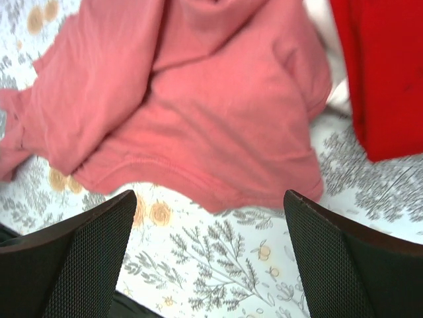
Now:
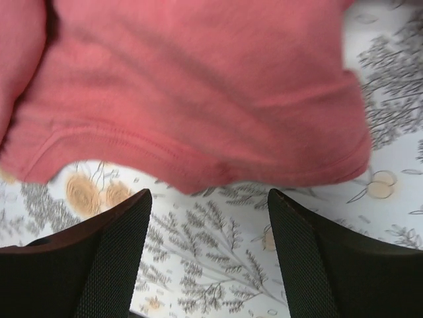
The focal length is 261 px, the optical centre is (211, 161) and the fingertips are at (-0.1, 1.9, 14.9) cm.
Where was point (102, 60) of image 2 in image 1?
[174, 120]
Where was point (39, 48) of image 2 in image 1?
[134, 106]
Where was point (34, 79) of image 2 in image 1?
[123, 124]
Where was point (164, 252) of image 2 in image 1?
[186, 257]
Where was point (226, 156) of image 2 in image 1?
[242, 187]
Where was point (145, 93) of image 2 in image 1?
[198, 144]
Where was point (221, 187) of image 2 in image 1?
[235, 211]
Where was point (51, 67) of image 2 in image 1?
[136, 119]
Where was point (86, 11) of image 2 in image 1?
[175, 95]
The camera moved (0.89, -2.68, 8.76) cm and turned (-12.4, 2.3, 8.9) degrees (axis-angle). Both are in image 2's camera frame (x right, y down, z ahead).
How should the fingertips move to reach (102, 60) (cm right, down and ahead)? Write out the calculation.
In image 1: (174, 120)
Lens distortion: small
Without the rotation = (174, 120) rotated by (12.4, -2.3, -8.9) degrees = (150, 66)
Shift in x = 150 - 102 = 48 px
Pixels from centre = 150 - 211 = -61 px
Depth = (focal length * move right - pixels from centre * move ahead) / shift = (261 * 0.89 - (-61) * 8.76) / 48 = (232.29 - (-534.36)) / 48 = 766.65 / 48 = 16.0 cm
Right of the camera ~ -6.8 cm
Down from the camera ~ -6.3 cm
Offset = (right, down, depth) - fingertips = (-6.8, -6.3, 16.0) - (-0.1, 1.9, 14.9) = (-6.7, -8.2, 1.1) cm
If I closed now, would that point be between the fingertips? no
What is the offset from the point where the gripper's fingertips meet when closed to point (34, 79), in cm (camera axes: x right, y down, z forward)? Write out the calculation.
In image 1: (123, 124)
Lens distortion: small
Without the rotation = (123, 124) rotated by (12.4, -2.3, -8.9) degrees = (97, 79)
Shift in x = 97 - 34 = 63 px
Pixels from centre = 97 - 211 = -114 px
Depth = (focal length * move right - pixels from centre * move ahead) / shift = (261 * 0.89 - (-114) * 8.76) / 63 = (232.29 - (-998.64)) / 63 = 1230.93 / 63 = 19.5 cm
Right of the camera ~ -13.5 cm
Down from the camera ~ -6.3 cm
Offset = (right, down, depth) - fingertips = (-13.5, -6.3, 19.5) - (-0.1, 1.9, 14.9) = (-13.4, -8.2, 4.6) cm
If I closed now, would that point be between the fingertips? no
